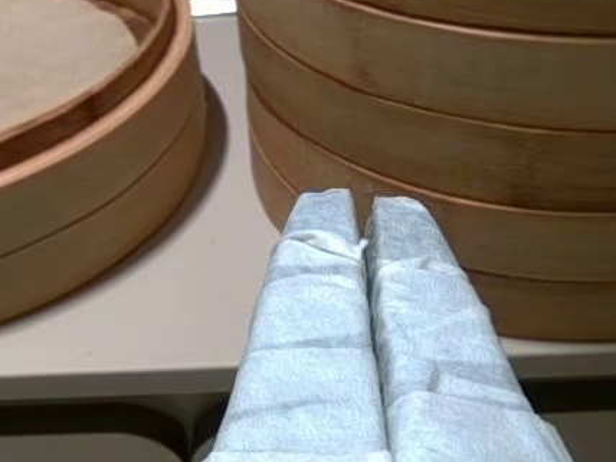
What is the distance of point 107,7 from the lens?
1.683 ft

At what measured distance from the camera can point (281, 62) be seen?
0.35 m

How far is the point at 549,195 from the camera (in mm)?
324

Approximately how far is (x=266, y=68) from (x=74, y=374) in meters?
0.14

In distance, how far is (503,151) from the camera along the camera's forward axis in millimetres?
318

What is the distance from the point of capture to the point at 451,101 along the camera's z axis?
31.2 centimetres

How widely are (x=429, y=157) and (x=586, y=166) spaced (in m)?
0.05

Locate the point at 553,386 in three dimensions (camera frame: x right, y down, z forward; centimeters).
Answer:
(9.9, 6.3, 38.1)

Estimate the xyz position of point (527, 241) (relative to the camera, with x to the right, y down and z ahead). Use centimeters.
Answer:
(7.8, 0.4, 33.7)

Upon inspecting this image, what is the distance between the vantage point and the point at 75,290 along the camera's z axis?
0.40m

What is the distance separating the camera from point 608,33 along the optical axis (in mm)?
282

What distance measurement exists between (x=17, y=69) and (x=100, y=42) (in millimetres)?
44

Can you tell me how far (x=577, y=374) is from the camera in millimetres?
364

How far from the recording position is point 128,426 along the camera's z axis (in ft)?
1.25

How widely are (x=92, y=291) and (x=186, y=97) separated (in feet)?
0.32

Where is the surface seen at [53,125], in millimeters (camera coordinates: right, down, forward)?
(-100, -41, 366)
